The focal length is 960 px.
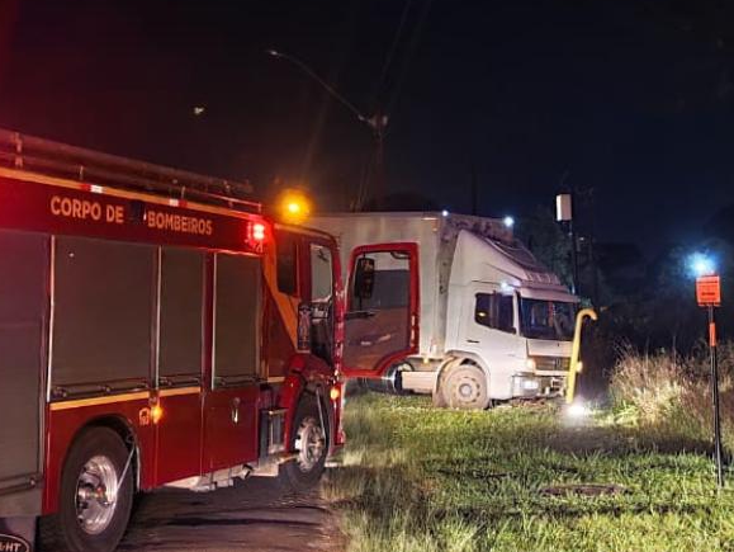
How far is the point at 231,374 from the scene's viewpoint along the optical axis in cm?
881

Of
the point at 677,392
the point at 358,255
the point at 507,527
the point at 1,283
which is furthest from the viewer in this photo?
the point at 358,255

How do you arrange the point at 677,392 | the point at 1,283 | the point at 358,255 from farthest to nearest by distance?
the point at 358,255
the point at 677,392
the point at 1,283

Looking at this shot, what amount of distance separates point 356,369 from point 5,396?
11946mm

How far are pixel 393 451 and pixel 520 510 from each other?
12.9 ft

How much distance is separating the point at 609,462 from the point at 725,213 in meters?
67.1

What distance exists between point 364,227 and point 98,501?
11566 millimetres

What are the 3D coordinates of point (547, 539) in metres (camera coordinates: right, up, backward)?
(1.36, -2.00, -7.21)

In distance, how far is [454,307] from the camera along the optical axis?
1824 cm

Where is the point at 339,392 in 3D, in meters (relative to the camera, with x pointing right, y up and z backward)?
(-0.33, -1.38, -11.30)

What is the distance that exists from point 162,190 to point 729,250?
1596 inches

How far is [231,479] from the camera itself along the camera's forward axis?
360 inches

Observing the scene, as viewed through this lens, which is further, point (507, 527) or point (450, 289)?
point (450, 289)

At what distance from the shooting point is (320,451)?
35.3ft

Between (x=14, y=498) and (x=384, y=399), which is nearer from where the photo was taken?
(x=14, y=498)

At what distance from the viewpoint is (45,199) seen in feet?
21.9

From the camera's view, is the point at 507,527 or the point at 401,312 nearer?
the point at 507,527

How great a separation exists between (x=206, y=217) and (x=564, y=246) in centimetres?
3453

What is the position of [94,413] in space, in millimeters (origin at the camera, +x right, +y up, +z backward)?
(-1985, -998, -7015)

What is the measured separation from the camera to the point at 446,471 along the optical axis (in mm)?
10760

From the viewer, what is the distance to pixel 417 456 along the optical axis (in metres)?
11.9

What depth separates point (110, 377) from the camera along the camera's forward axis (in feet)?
23.7

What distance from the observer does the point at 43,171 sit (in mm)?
6705
